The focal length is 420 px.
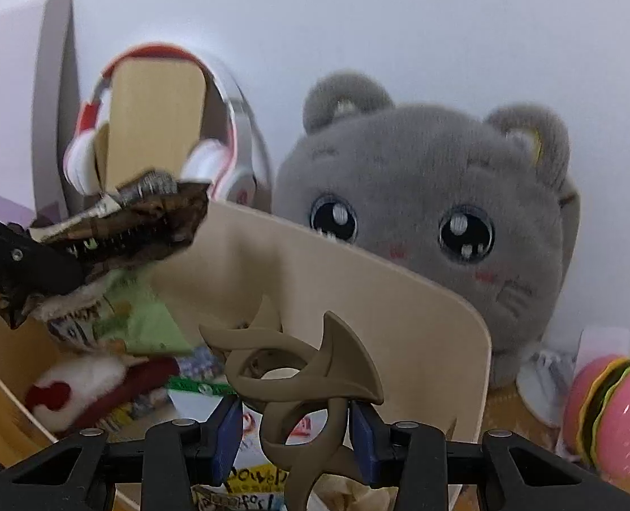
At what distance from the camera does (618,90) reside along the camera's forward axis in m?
0.253

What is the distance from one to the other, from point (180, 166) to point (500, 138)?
0.304 metres

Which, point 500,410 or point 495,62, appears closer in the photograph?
point 495,62

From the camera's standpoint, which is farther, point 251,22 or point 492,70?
point 251,22

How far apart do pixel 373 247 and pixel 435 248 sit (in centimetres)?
4.9

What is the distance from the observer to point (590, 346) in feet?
0.963

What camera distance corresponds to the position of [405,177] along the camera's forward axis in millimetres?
308

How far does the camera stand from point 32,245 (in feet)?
0.474

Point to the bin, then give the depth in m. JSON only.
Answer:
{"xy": [357, 280], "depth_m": 0.293}

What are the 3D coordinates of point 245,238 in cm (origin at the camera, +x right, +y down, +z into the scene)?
(-5.4, -1.3, 32.3)

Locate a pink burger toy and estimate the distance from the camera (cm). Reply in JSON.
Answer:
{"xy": [620, 410], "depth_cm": 22.9}

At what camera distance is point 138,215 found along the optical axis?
0.634 ft

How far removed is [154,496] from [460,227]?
0.292 m

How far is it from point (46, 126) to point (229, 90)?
0.289 m

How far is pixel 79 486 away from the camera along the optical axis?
58mm

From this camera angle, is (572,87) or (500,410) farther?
(500,410)

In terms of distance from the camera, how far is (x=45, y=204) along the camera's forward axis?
1.667 ft

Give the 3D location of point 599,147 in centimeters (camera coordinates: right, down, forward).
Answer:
(23.3, -9.7, 28.3)

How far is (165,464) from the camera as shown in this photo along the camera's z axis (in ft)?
0.232
